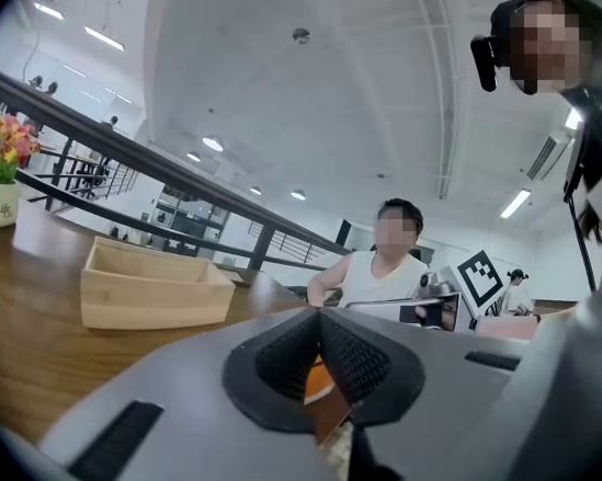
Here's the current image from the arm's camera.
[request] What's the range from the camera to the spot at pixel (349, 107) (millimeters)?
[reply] 2407
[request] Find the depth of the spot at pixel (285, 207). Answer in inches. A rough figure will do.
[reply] 272
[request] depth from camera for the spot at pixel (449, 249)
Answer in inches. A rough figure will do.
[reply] 137
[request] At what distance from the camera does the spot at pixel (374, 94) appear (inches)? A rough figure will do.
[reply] 77
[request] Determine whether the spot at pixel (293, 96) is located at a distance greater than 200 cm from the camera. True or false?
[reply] True
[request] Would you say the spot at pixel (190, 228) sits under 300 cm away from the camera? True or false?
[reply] False
